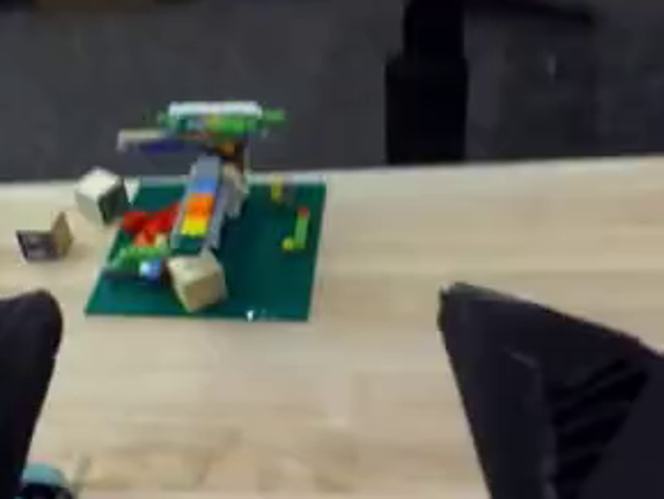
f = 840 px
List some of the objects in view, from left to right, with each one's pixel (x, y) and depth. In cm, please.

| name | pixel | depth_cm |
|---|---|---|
| small wooden cube | [49, 244] | 64.5 |
| small wooden cube | [102, 194] | 66.9 |
| small wooden cube | [198, 281] | 56.8 |

